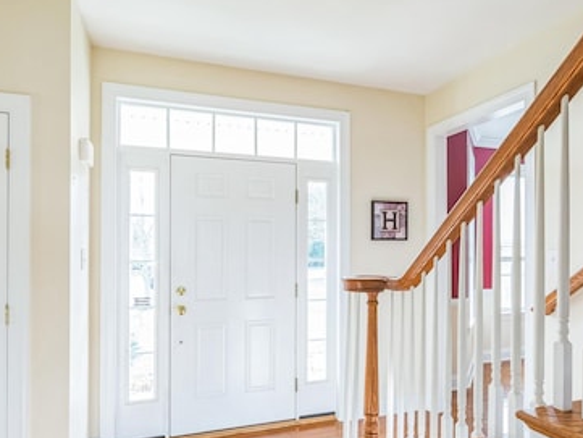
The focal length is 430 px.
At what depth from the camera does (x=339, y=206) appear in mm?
3280

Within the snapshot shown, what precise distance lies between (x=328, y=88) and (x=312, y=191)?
786mm

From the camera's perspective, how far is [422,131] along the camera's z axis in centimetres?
352

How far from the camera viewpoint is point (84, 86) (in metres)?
2.60

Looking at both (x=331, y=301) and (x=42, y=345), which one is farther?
(x=331, y=301)

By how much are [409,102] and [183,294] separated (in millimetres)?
2302

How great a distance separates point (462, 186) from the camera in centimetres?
463

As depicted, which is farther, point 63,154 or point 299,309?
point 299,309

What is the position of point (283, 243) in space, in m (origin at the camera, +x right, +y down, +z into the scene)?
(-0.05, 0.19, 3.19)

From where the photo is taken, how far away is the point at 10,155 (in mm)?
2037

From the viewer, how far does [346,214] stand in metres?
3.26

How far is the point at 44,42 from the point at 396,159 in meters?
2.41

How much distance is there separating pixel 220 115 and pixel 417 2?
1498 millimetres

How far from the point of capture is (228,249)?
308 cm

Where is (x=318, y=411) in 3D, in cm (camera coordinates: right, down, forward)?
(22, 148, 320)

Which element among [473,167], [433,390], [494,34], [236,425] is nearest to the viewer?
[433,390]

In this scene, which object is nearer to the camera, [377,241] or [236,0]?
[236,0]

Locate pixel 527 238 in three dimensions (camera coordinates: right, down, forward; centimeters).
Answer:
(166, 14, 294)

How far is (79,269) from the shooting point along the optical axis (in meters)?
2.40

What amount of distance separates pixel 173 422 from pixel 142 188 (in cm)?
160

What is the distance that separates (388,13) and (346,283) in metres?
1.52

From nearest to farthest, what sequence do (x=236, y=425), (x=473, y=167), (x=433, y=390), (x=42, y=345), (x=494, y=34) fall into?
(x=433, y=390)
(x=42, y=345)
(x=494, y=34)
(x=236, y=425)
(x=473, y=167)

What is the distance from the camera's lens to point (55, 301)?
206cm
